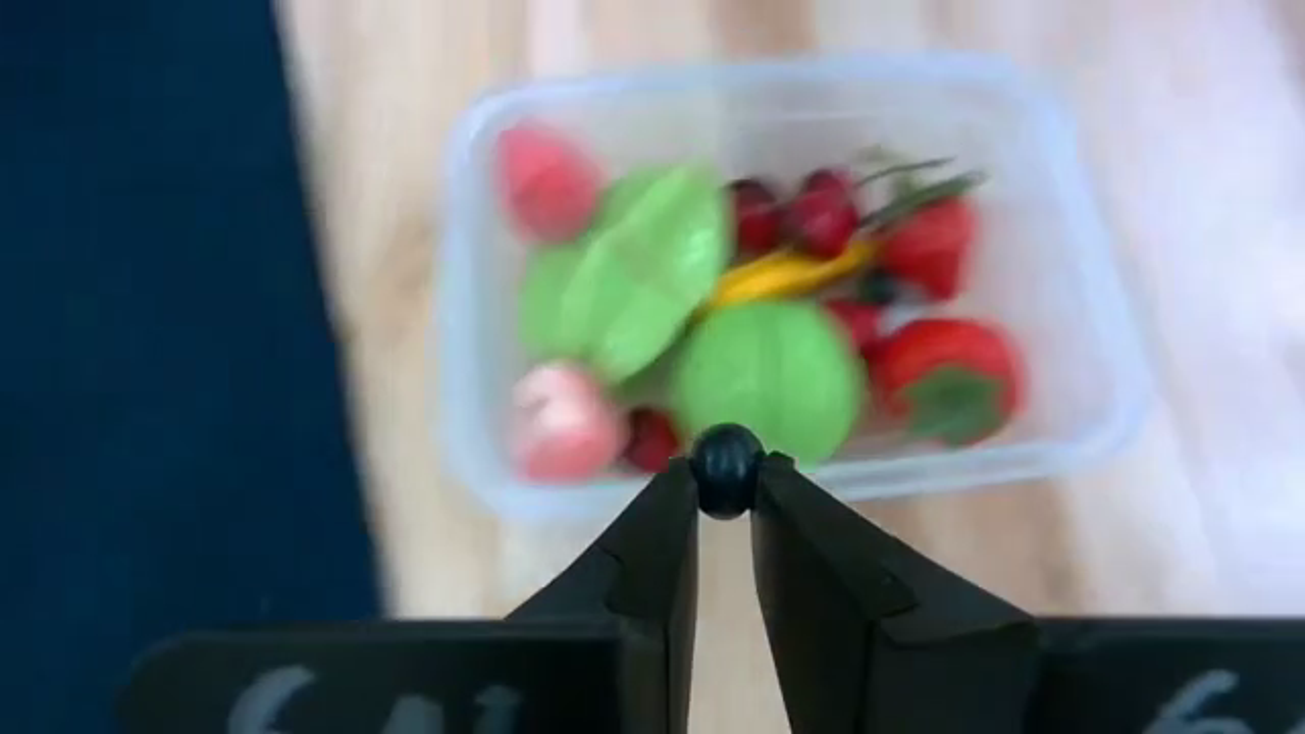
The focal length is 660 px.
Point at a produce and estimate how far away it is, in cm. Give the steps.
Position in the image: (712, 325)
Endpoints: (677, 358), (865, 393)
Apparent size = sqrt((865 - 677)**2 + (393 - 358)**2) = 191 px
Physical size ~ 5.2 cm
Distance = focal length * physical size / apparent size = 660 * 5.2 / 191 = 18.0 cm
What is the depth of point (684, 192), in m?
0.185
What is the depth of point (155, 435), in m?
0.199
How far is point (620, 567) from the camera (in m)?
0.068
